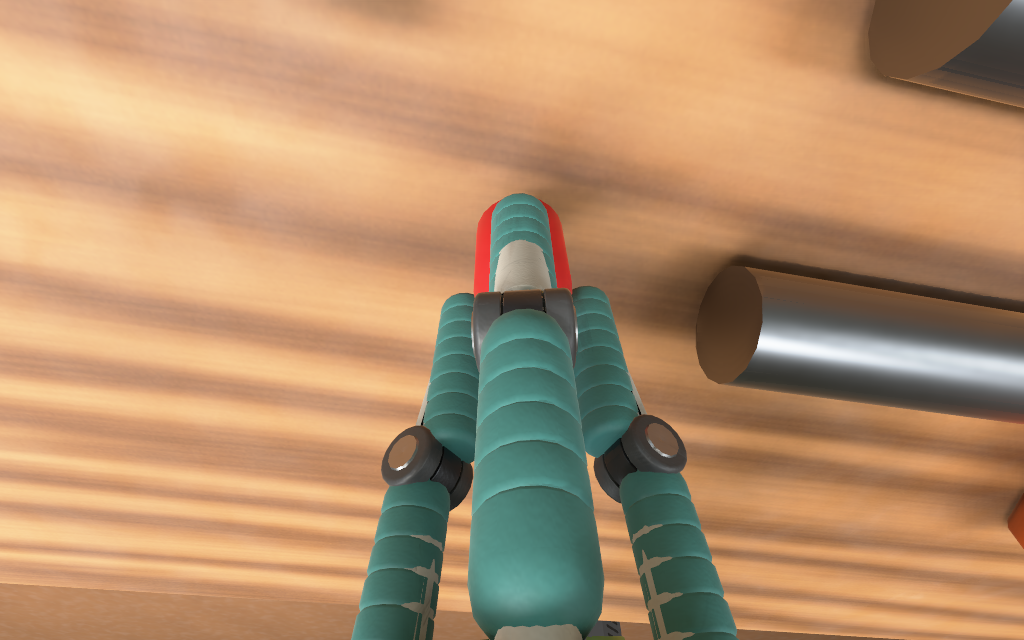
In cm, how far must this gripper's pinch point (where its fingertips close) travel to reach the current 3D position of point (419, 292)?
7.1

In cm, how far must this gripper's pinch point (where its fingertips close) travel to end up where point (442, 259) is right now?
6.0

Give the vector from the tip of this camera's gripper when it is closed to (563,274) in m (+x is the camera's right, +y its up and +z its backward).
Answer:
(0.010, 0.008, 0.001)

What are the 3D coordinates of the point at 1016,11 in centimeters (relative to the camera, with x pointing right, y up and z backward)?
(9.3, 5.7, -9.6)

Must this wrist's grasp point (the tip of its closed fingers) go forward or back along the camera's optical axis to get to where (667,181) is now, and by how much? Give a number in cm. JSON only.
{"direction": "forward", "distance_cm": 3.1}

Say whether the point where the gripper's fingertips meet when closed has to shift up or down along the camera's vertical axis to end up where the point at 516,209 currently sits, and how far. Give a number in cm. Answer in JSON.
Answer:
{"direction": "up", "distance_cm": 2.2}

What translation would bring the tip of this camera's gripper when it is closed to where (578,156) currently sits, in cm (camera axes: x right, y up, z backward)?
(1.7, 4.6, -2.5)

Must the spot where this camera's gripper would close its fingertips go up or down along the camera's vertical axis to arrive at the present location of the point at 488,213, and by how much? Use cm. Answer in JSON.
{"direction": "up", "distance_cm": 2.7}

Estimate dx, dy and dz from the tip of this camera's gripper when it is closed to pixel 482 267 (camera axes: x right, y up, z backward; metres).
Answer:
(-0.011, 0.010, 0.001)

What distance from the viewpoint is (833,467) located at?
0.274 meters

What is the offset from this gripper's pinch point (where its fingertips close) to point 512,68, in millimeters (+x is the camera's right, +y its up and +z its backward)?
(-3, 65, -9)

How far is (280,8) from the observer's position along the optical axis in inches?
5.17

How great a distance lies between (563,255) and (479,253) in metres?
0.023

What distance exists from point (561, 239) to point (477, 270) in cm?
2.6

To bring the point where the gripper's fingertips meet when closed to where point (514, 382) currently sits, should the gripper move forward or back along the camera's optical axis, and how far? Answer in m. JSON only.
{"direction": "back", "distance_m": 0.067}

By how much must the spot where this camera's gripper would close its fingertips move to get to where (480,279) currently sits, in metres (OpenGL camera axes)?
(-0.011, 0.007, 0.001)

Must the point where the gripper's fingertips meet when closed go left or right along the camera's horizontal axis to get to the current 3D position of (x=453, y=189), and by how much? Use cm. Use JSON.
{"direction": "left", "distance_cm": 2.2}

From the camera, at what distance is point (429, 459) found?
0.348 ft

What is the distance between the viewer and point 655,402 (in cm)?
23.7

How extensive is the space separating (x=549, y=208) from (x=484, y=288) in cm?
3.6
